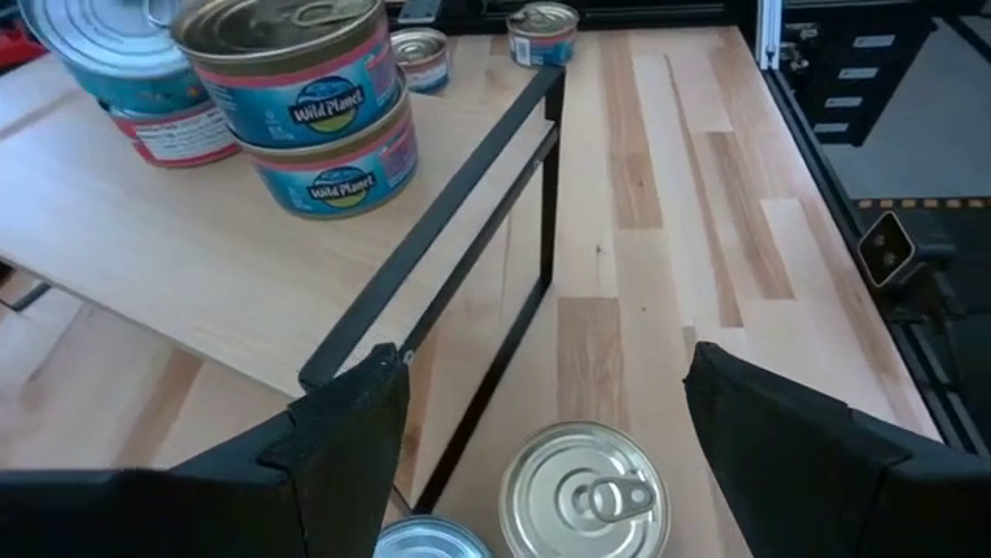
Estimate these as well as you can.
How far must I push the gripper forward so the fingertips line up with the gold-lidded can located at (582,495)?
~11.0 cm
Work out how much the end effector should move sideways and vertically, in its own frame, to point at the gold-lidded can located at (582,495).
3.2 cm right, 13.6 cm down
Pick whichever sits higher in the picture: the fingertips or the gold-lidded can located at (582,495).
the fingertips
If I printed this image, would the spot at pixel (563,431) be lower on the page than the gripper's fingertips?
yes
